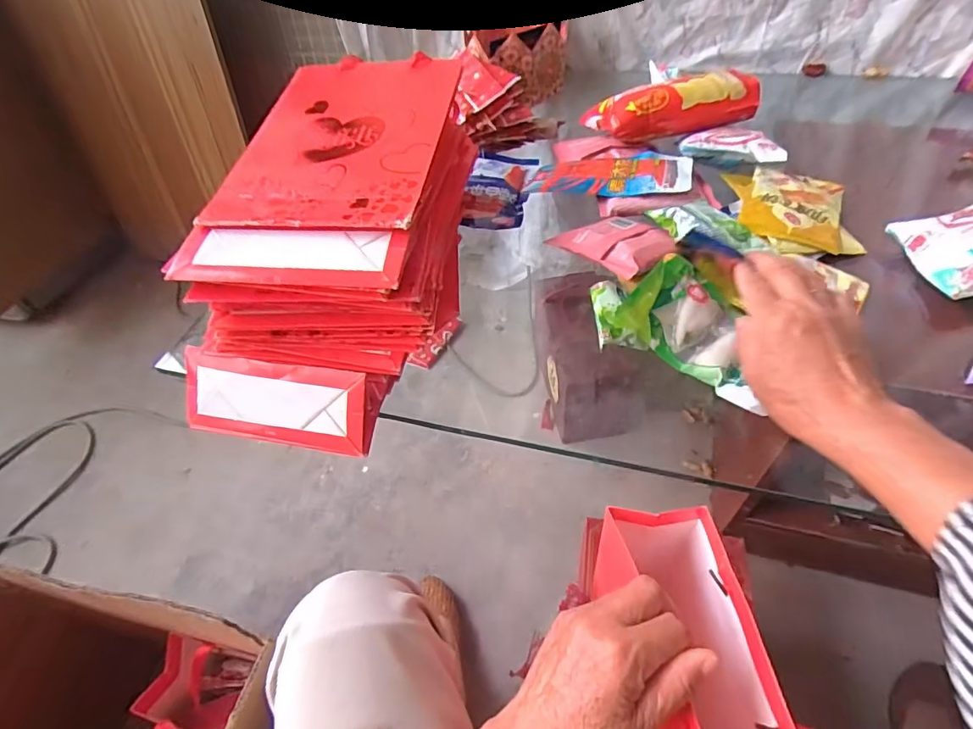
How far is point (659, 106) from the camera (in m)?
0.636
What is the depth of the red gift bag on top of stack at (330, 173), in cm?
45.8
